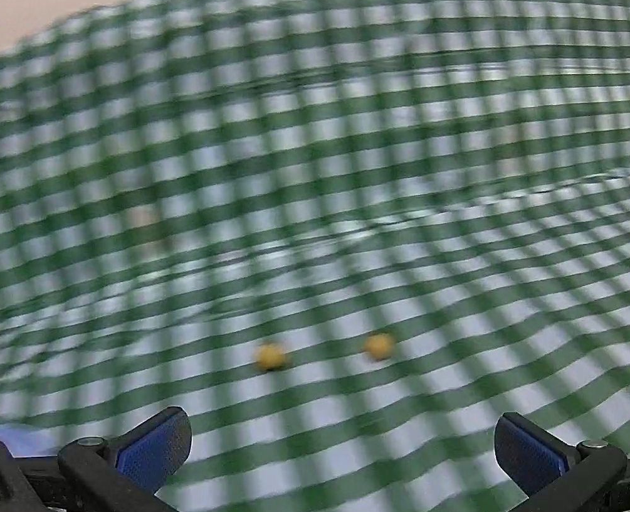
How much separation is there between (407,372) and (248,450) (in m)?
0.166

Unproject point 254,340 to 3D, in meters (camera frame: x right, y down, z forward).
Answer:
(-0.066, 0.091, 0.504)

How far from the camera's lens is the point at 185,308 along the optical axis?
0.579 metres

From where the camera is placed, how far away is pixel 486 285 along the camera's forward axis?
521mm

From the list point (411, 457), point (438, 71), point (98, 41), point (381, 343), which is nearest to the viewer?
point (411, 457)

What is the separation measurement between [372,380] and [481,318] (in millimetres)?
141

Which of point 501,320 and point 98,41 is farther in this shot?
point 98,41

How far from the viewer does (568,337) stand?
1.369 ft

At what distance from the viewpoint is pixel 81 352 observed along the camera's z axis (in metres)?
0.522

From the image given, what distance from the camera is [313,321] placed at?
515 mm

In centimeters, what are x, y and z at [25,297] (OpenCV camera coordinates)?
(-46.2, 5.4, 64.4)

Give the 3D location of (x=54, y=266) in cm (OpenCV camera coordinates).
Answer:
(-40.7, 0.8, 65.3)

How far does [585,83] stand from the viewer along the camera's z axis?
0.727 m

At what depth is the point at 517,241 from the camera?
0.605 m

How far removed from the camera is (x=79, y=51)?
1.951 feet

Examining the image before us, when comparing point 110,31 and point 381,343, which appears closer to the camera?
point 381,343

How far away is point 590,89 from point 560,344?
1.903 feet

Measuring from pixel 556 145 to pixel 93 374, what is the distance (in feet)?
2.605

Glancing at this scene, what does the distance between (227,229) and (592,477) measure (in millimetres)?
661

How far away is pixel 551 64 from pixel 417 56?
10.27 inches

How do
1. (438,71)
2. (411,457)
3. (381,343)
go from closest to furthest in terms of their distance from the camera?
(411,457)
(381,343)
(438,71)

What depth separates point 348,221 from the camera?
0.714 metres

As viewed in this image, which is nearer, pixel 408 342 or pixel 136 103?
pixel 408 342
